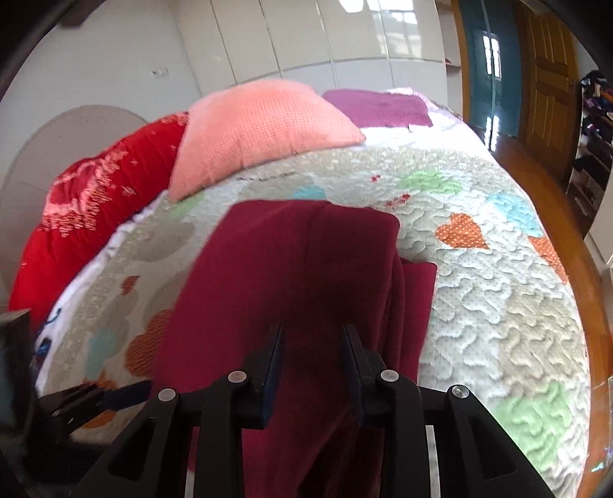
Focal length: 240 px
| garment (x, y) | (x=306, y=276) |
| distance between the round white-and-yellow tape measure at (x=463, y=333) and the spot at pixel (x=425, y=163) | Round white-and-yellow tape measure not visible. |
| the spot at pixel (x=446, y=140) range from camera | 39.3 cm. |
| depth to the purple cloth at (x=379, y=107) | 53.4 cm. |
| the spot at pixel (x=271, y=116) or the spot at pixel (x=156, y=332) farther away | The spot at pixel (x=271, y=116). |
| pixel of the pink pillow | (x=260, y=126) |
